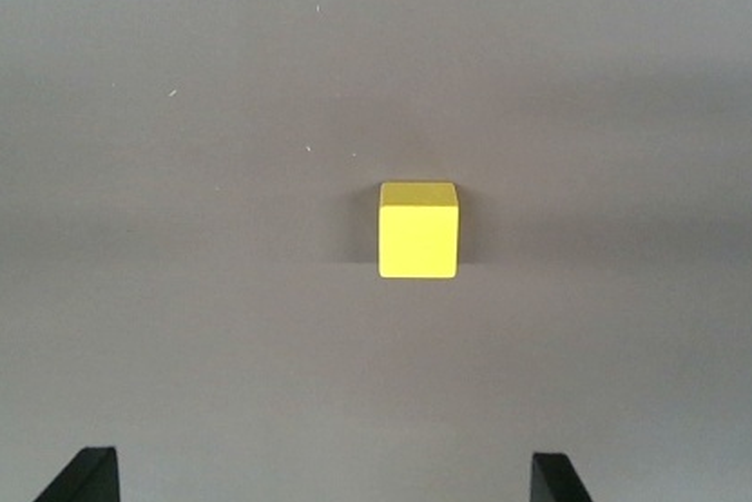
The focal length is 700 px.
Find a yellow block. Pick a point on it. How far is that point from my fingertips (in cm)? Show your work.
Where the fingertips would meet: pixel (331, 470), depth ≈ 16.4 cm
Yellow block: pixel (419, 211), depth ≈ 43.4 cm
Ahead = object depth − fingertip depth = 43.4 − 16.4 = 27.0 cm
Right of the fingertips ≈ 3.7 cm
Down from the fingertips ≈ -6.2 cm
Distance = √(ahead² + right² + down²) = √(27.0² + 3.7² + (-6.2)²) = 27.9 cm
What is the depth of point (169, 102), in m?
0.464
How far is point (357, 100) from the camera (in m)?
0.460
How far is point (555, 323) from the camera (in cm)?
51.5
